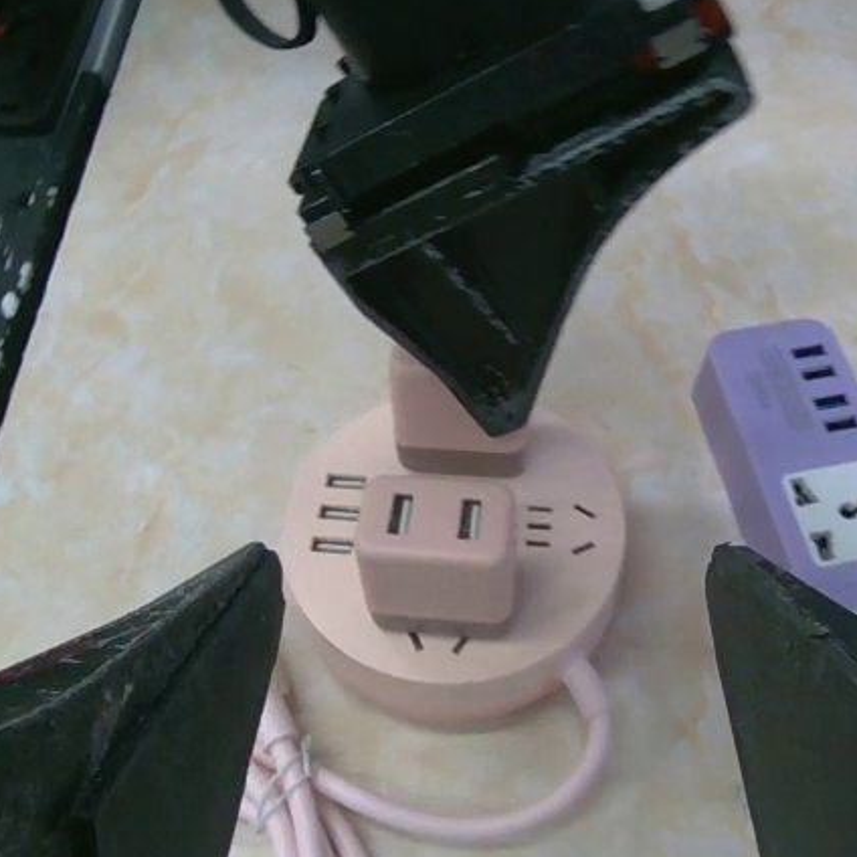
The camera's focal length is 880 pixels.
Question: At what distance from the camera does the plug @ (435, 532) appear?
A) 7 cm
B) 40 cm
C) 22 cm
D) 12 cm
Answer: C)

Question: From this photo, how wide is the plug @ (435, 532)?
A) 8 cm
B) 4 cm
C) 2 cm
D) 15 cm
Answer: B)

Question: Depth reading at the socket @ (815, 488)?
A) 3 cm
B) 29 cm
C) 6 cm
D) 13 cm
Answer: B)

